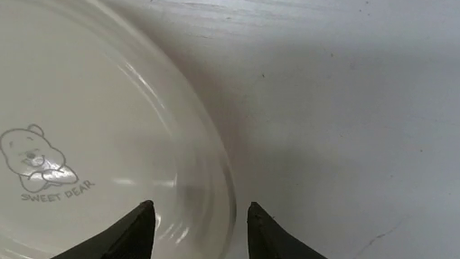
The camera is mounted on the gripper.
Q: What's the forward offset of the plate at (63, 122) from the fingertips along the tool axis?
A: 42 millimeters
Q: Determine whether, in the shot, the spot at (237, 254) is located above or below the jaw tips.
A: below
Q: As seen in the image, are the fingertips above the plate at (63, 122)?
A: no
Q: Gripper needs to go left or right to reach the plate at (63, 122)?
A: left
